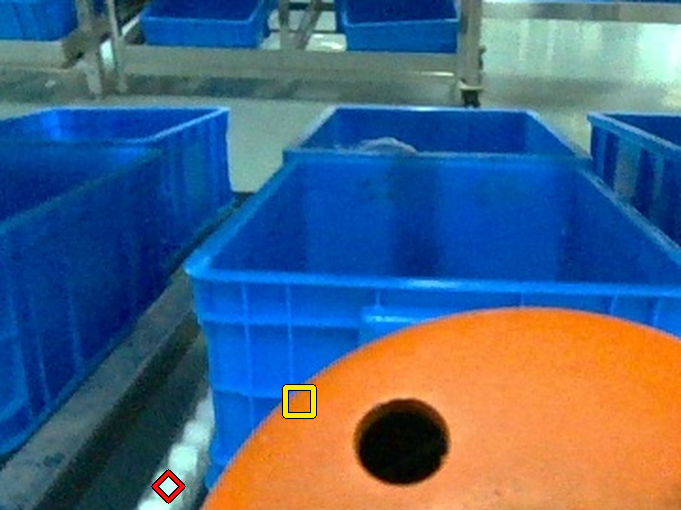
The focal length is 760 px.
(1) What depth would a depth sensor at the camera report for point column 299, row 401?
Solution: 3.5 inches
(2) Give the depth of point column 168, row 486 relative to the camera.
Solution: 20.8 inches
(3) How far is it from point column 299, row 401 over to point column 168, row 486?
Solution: 18.8 inches
